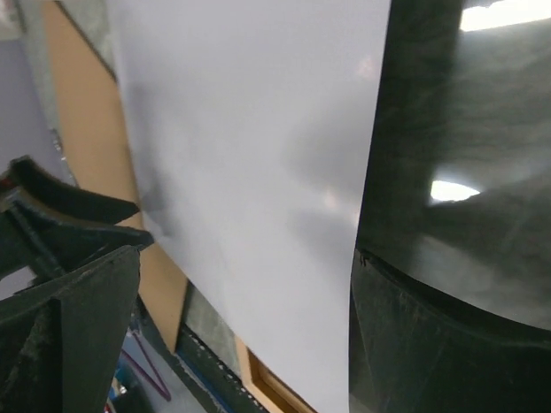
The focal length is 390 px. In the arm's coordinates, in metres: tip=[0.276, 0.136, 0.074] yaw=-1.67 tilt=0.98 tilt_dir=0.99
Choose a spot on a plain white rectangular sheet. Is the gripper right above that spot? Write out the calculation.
Plain white rectangular sheet: at (247, 72)
Where the gripper would land: (349, 210)
Gap right in the image ≈ -0.075 m
Gap up in the image ≈ 0.055 m
Image right, in the arm's axes = (cos(yaw), sin(yaw)) = (cos(-1.67), sin(-1.67)) = (-0.099, -0.995)
Image up, in the arm's axes = (-sin(yaw), cos(yaw)) = (0.995, -0.099)
Move = gap right × image right + gap up × image up = -0.075 × (-0.099, -0.995) + 0.055 × (0.995, -0.099) = (0.062, 0.069) m
Target = tip + move = (0.276, 0.136) + (0.062, 0.069) = (0.338, 0.205) m
Length of the move = √(0.062² + 0.069²) = 0.093 m
Lined up (within 0.02 m)? 0.093 ≥ 0.02, so no
